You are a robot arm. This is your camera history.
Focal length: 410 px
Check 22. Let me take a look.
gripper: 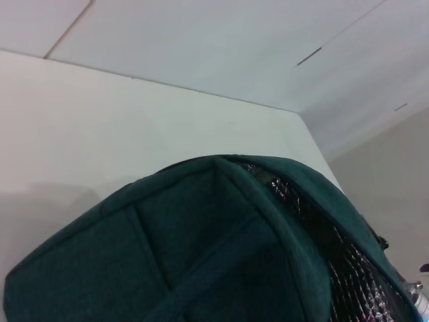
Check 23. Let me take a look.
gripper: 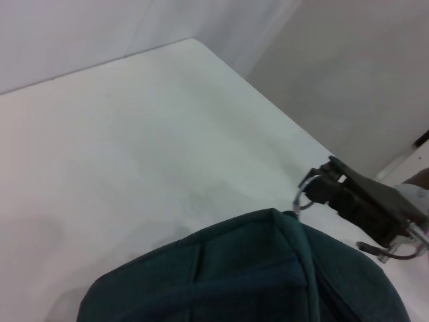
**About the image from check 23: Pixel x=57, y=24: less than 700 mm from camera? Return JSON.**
{"answer": true}

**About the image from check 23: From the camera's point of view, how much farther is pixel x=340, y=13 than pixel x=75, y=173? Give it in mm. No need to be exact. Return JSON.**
{"answer_mm": 945}

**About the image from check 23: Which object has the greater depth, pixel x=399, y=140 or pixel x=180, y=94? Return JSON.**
{"answer": "pixel x=399, y=140"}

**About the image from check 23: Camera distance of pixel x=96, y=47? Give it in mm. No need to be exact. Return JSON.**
{"answer_mm": 494}

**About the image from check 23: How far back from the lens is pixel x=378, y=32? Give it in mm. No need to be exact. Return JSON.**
{"answer_mm": 1337}

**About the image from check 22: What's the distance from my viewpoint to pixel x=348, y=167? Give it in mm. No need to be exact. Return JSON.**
{"answer_mm": 1563}

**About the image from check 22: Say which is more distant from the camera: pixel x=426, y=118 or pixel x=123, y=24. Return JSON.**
{"answer": "pixel x=426, y=118"}

